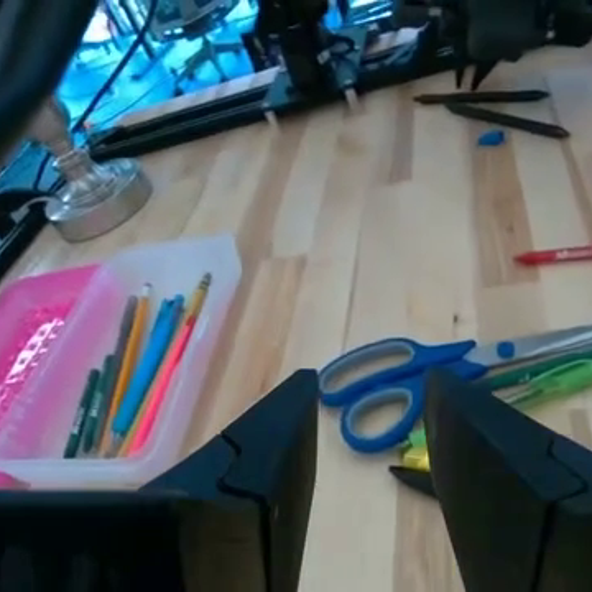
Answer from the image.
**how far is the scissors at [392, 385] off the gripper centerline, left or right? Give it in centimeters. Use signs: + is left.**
-2.9

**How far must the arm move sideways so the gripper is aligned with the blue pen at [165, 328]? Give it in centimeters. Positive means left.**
+13.7

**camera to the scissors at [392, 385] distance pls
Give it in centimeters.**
31.6

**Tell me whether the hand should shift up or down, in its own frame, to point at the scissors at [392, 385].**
down

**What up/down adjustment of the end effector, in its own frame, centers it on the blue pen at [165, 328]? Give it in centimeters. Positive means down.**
+10.8

